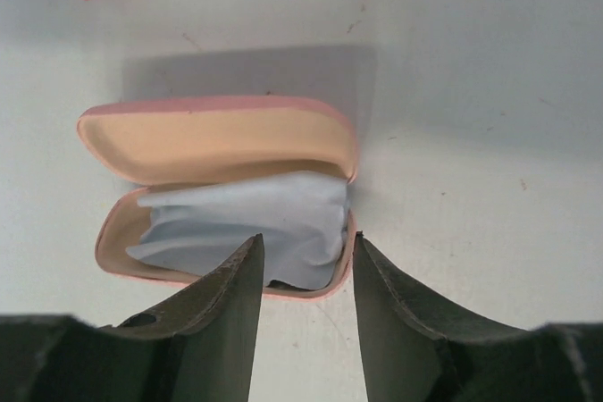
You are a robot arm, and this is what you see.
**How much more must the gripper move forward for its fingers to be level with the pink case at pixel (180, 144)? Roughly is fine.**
8 centimetres

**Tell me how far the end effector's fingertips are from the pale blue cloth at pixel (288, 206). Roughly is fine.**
7 centimetres

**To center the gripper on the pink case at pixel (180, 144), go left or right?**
left

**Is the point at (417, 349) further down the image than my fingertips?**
yes

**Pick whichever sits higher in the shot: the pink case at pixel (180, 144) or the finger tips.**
the pink case at pixel (180, 144)

